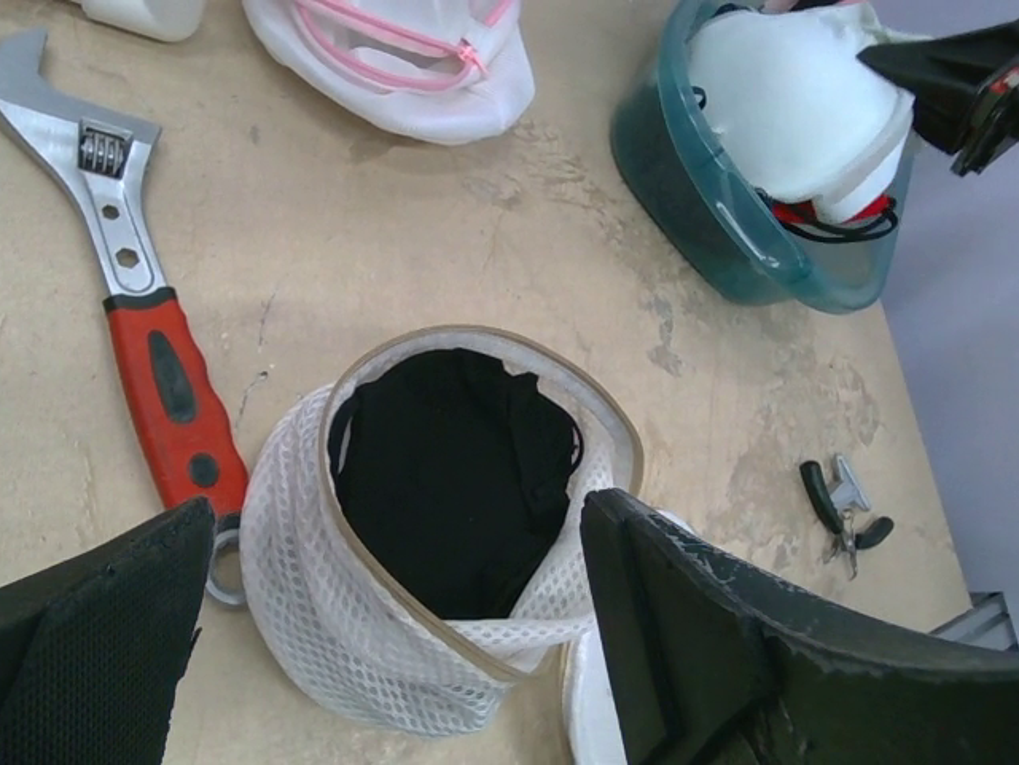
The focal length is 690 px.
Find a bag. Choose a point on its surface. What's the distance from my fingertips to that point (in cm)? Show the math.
Where the fingertips would meet: at (408, 505), depth ≈ 14.8 cm
Bag: at (413, 673), depth ≈ 23.7 cm
Forward = object depth − fingertip depth = 23.7 − 14.8 = 8.9 cm
Right of the fingertips ≈ -0.3 cm
Down from the fingertips ≈ 7.4 cm
Straight-line distance = √(forward² + right² + down²) = √(8.9² + (-0.3)² + 7.4²) = 11.6 cm
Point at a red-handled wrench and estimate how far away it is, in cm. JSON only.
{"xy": [89, 142], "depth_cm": 28.4}
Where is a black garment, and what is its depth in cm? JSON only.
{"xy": [456, 466], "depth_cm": 29.7}
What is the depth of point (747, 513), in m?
0.48
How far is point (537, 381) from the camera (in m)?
0.29
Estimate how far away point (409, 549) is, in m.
0.28
